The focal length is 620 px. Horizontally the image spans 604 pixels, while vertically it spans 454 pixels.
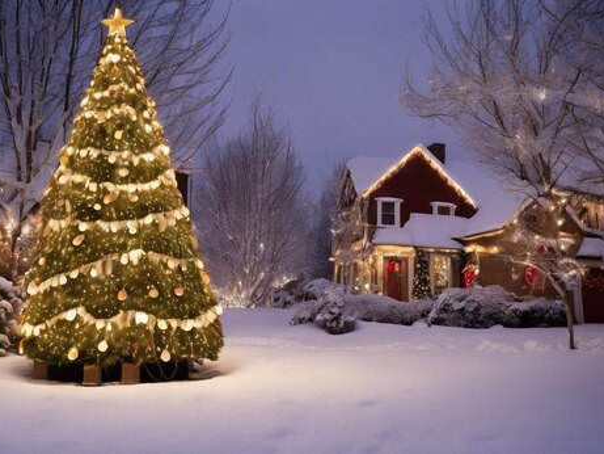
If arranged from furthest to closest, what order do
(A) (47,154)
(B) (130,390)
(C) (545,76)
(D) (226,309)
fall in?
(D) (226,309) → (A) (47,154) → (C) (545,76) → (B) (130,390)

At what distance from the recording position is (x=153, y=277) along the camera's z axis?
365 inches

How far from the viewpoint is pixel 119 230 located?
9329 mm

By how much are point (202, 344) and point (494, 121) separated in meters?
6.71

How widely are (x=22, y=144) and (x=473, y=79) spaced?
10.4 metres

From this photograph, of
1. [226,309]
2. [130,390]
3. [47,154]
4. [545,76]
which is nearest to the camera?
[130,390]

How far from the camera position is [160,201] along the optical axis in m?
9.75

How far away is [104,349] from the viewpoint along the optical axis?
8.76 metres

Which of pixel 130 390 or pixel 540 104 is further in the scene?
pixel 540 104

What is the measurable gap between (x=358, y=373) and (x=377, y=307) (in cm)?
1084

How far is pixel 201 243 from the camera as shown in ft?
105

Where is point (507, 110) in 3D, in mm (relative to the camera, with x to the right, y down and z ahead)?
(3679, -2080, 11416)

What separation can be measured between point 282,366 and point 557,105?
7.20 metres

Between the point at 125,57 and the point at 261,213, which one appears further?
the point at 261,213

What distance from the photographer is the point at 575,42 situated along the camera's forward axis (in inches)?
397

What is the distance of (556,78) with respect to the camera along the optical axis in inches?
392

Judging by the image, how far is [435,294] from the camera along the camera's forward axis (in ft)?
94.0

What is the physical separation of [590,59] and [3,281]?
38.6 feet

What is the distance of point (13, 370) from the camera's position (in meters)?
9.94

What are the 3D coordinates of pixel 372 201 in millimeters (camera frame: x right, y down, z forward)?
(3341, -1211, 29814)

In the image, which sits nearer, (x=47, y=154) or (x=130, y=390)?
(x=130, y=390)

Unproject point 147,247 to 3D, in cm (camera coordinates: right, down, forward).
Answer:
(-236, 31, 936)

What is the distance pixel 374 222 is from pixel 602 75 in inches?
783
